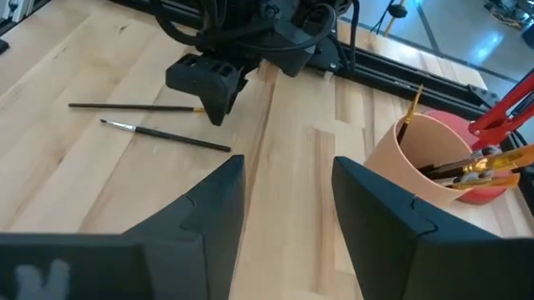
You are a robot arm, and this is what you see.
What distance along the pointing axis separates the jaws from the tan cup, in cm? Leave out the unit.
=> 16.1
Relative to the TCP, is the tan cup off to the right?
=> Yes
